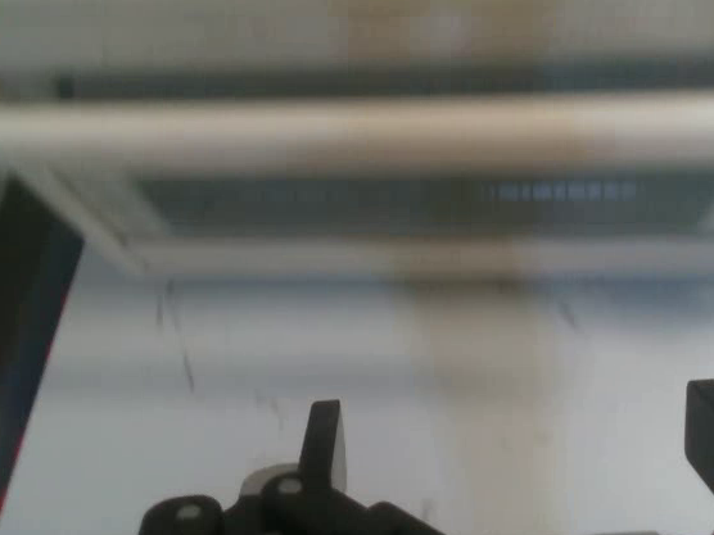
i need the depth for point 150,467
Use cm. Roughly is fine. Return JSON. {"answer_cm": 53}
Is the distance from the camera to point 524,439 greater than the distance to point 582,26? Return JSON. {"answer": true}
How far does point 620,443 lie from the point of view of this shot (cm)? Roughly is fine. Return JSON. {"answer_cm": 51}
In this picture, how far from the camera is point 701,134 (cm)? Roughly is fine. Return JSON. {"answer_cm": 26}
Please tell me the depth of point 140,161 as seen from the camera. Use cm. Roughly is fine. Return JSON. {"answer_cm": 28}
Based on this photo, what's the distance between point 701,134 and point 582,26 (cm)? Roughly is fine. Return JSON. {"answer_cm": 6}
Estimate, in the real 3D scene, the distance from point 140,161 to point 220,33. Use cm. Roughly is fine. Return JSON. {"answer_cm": 6}
